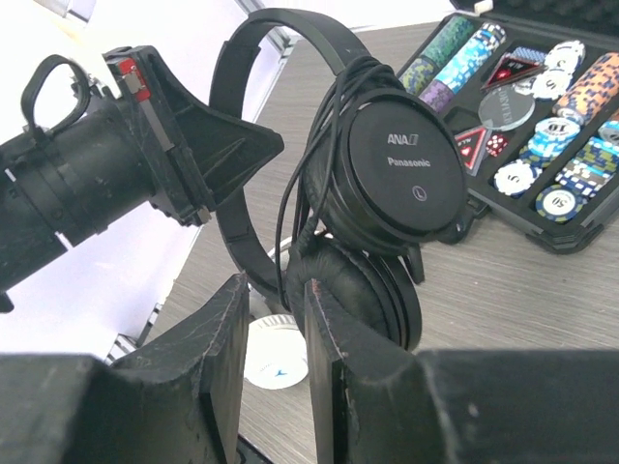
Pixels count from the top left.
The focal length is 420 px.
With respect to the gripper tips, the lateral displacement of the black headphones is 0.041 m right.
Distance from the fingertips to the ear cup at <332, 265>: 0.041 m.
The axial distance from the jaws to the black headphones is 0.041 m.
